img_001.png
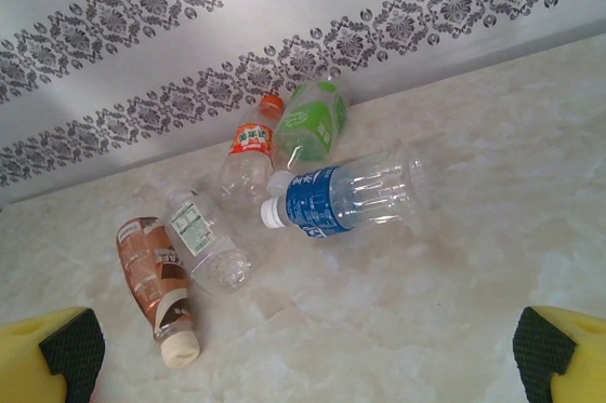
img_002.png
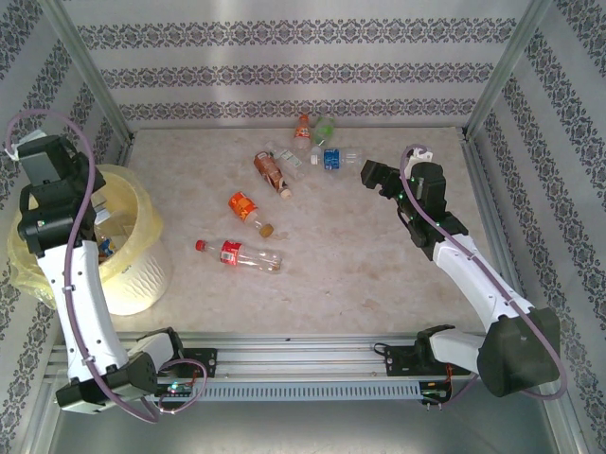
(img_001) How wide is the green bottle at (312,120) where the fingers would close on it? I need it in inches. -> approximately 2.5 inches
